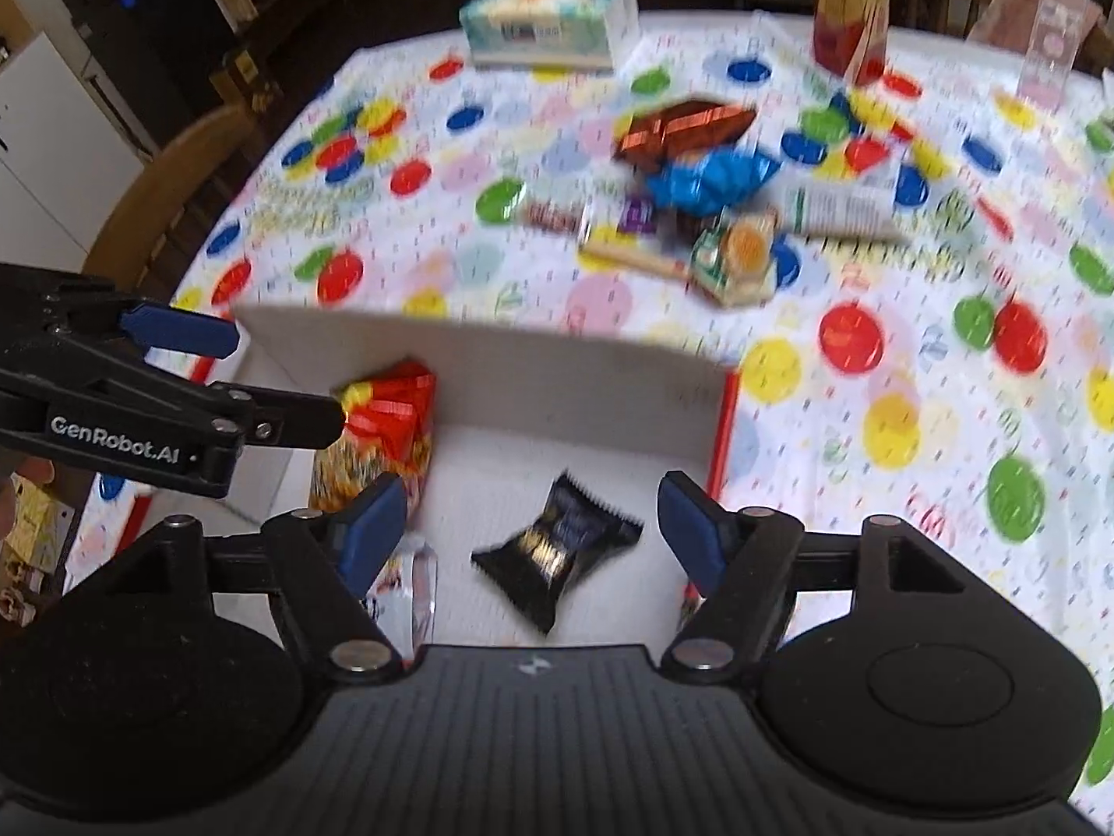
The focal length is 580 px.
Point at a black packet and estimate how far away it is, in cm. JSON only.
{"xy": [555, 546], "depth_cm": 27.9}
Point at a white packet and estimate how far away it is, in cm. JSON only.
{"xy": [407, 593], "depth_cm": 27.3}
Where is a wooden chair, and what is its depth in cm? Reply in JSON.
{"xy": [174, 192], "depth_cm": 64.8}
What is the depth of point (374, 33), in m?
2.304
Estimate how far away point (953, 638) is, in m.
0.049
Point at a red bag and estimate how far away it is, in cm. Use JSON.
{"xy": [384, 433], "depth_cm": 29.4}
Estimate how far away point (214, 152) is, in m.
0.686
